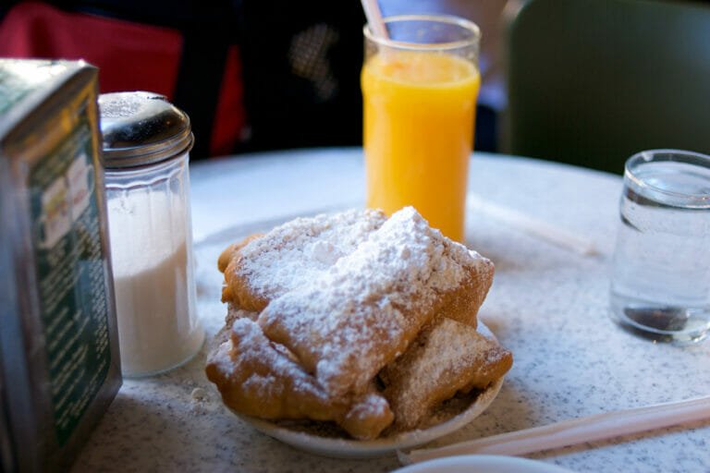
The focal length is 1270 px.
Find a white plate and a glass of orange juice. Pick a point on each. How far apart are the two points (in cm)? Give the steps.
White plate: pixel (382, 442), depth ≈ 63.2 cm
Glass of orange juice: pixel (420, 116), depth ≈ 84.8 cm
Offset in the image plane ≈ 18.5 cm
Depth offset = 84.8 − 63.2 = 21.6 cm
Distance = √(offset in the image plane² + depth offset²) = √(18.5² + 21.6²) = 28.4 cm
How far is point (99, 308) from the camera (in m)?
0.66
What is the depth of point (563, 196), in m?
0.96
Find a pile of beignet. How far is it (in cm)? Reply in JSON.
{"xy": [353, 323], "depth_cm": 63.3}
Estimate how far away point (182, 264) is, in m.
0.72
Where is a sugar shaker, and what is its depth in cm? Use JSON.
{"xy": [149, 230], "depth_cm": 69.6}
